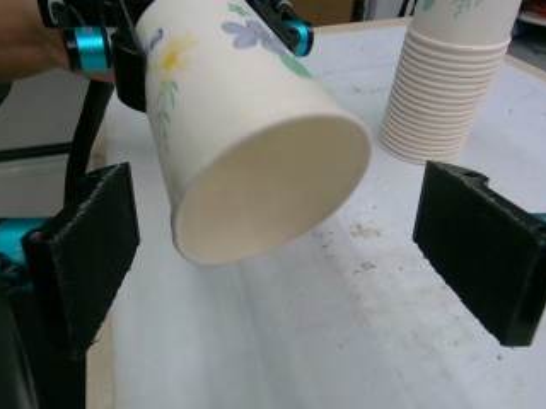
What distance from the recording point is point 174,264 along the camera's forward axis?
0.788 feet

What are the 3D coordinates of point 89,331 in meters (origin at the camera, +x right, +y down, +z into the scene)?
(-0.039, 0.027, 0.077)

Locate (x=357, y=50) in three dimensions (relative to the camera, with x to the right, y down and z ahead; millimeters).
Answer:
(116, -214, 521)

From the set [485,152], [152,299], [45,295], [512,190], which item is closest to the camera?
[45,295]

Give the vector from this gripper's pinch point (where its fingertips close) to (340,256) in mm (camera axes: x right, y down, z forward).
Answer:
(44, 28, 139)

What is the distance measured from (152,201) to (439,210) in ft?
0.744

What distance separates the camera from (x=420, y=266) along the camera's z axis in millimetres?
248

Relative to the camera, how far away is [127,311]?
0.704 ft

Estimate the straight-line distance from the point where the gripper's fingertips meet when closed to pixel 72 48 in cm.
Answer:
9.3

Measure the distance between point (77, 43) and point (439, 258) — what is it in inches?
5.27

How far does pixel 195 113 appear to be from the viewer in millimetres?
98

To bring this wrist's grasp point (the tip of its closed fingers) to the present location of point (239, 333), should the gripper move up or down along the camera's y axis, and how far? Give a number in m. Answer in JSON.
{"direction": "down", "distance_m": 0.066}

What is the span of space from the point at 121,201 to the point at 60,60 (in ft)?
0.699

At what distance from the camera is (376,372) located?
19.6 centimetres

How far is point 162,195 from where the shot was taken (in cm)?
29.0

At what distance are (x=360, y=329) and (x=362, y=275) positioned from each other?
0.126 feet

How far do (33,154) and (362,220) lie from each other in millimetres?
1404

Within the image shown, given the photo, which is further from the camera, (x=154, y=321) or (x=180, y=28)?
(x=154, y=321)

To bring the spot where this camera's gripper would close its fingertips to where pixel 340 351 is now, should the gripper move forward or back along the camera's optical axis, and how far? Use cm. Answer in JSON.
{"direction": "forward", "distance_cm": 9.0}

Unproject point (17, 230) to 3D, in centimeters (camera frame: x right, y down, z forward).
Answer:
(-5.6, 0.6, 7.7)

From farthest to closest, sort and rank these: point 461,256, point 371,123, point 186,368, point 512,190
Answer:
point 371,123, point 512,190, point 186,368, point 461,256

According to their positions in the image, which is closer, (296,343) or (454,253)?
(454,253)

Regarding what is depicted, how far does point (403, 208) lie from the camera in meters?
0.288

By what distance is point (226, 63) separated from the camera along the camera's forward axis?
102 mm

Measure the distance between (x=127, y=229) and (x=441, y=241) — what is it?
0.086 metres

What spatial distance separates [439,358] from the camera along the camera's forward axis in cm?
20.3

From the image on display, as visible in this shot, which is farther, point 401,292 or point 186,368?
point 401,292
